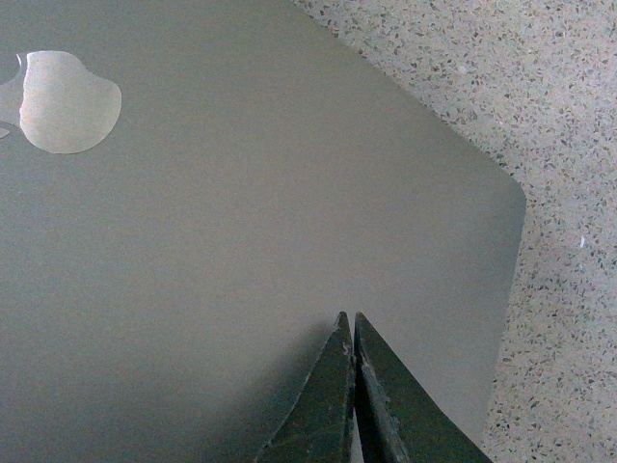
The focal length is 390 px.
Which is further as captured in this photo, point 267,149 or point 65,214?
point 267,149

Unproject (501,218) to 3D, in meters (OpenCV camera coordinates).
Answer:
(0.088, -0.008, 0.175)

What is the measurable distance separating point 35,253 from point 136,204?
0.024 meters

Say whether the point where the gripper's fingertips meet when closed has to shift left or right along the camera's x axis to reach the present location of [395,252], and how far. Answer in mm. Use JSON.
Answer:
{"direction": "right", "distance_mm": 26}

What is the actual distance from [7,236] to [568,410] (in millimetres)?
233

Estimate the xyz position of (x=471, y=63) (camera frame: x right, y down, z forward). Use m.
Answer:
(0.079, -0.084, 0.185)

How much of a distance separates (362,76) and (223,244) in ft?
0.344

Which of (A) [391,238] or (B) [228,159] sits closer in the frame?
(B) [228,159]

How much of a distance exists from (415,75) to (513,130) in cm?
5.6

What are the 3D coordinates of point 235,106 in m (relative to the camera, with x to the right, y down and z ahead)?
(-0.025, -0.044, 0.130)

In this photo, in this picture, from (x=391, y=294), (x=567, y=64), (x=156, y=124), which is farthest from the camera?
(x=567, y=64)

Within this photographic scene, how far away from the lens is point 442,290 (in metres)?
0.162

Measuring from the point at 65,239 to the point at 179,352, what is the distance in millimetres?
38

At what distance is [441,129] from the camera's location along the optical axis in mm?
172

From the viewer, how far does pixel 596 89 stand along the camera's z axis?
19.7 centimetres

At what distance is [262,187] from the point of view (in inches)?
4.79

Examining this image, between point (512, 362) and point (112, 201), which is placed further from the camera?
point (512, 362)

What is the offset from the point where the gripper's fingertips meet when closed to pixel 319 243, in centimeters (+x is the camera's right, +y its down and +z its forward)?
(-0.5, -2.0, 2.6)

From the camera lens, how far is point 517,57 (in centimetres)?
18.9

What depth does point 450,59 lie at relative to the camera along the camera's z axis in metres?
0.183

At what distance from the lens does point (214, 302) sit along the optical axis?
99mm

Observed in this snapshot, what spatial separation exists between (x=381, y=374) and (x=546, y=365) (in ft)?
0.498

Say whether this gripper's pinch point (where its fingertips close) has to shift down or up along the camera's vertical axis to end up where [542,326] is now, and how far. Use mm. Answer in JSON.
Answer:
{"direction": "down", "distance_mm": 21}

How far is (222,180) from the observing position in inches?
4.49

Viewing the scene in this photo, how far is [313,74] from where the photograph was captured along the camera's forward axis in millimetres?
156

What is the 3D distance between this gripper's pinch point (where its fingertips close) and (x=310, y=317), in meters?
0.015

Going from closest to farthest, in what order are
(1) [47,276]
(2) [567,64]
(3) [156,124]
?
(1) [47,276], (3) [156,124], (2) [567,64]
